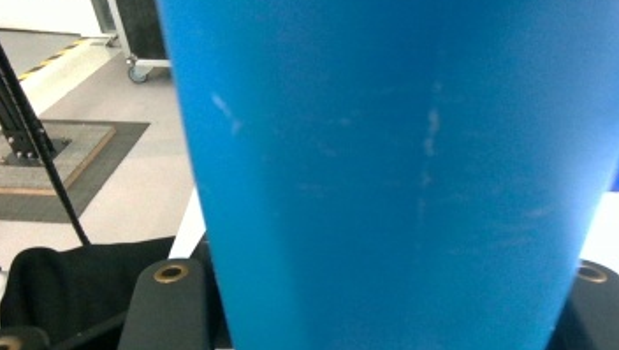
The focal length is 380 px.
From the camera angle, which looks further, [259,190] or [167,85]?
[167,85]

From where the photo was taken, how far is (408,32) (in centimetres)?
3.5

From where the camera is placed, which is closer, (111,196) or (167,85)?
(111,196)

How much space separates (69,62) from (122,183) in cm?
139.4

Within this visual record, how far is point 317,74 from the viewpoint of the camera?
38 mm

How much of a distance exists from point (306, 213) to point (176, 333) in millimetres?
34

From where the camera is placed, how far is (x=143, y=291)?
72mm

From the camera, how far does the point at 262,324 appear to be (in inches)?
2.34

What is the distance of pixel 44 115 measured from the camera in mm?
1862

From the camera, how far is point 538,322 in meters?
0.058

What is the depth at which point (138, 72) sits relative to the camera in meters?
2.141

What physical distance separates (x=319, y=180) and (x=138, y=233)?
129.7cm

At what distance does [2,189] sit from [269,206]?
1.719m

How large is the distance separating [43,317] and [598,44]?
376 millimetres

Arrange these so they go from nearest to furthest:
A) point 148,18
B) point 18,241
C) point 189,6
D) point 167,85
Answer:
point 189,6 < point 18,241 < point 148,18 < point 167,85

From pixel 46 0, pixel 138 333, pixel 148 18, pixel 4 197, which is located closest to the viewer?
pixel 138 333

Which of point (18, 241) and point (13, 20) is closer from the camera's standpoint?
point (18, 241)

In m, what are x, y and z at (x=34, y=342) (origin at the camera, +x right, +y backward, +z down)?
(-0.044, -0.061, 0.027)

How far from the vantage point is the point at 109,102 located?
1.965 meters

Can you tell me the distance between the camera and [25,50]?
261.0 cm

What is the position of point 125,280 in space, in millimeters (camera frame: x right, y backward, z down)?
(-166, -346, 96)

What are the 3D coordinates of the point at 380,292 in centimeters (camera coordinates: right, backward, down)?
(0.9, -5.0, 1.6)

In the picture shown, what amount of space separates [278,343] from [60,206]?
1502 millimetres
